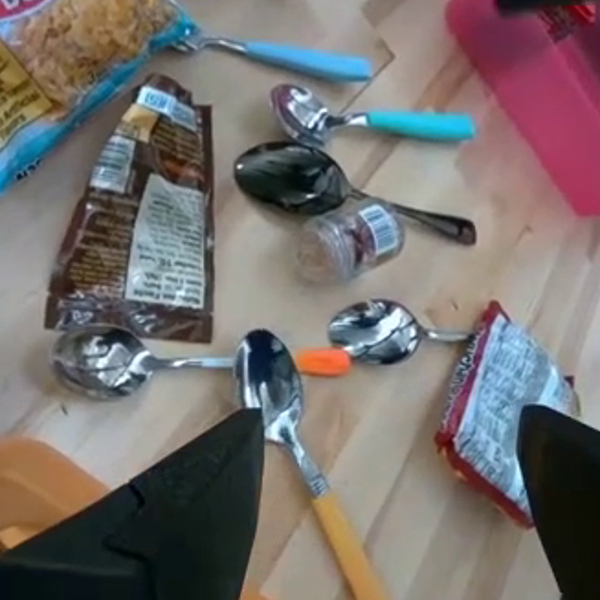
I need the width of the jar at (355, 237).
Answer:
37mm
longest dimension the jar at (355, 237)
Answer:
65mm
In this picture, how far from the camera is the brown packet at (134, 265)?
Answer:
286mm
